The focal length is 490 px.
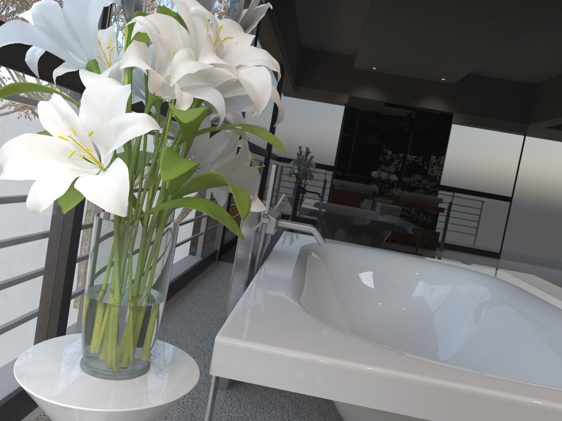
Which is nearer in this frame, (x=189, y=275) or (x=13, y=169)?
(x=13, y=169)

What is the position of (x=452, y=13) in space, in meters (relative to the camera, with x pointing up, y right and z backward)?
(1.54, 1.38, -3.92)

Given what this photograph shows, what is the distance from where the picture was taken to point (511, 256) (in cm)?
399

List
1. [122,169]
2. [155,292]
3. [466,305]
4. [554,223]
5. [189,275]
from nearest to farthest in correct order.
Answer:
[122,169] → [155,292] → [466,305] → [189,275] → [554,223]

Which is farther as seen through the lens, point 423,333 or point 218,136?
point 423,333

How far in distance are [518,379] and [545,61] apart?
117 inches

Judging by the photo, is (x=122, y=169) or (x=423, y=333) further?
(x=423, y=333)

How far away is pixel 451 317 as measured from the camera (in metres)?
2.55

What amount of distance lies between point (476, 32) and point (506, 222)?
61.4 inches

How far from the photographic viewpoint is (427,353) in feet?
8.12

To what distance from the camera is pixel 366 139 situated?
13.2 ft

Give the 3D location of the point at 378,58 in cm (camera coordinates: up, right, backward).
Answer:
(120, 80, -398)

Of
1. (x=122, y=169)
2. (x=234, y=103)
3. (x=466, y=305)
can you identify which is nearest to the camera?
(x=122, y=169)

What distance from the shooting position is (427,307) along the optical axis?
2643 millimetres

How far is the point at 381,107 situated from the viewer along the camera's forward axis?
4004 mm

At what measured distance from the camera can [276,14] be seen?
13.2ft

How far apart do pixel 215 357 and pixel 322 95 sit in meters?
3.31

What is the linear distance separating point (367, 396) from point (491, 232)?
339 centimetres

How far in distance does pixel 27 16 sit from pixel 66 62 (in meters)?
0.12

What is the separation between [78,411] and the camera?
0.71 metres

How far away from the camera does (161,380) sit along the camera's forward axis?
2.73ft

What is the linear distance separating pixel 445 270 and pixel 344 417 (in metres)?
1.44

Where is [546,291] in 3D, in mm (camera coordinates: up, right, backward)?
(-704, 2181, -3991)
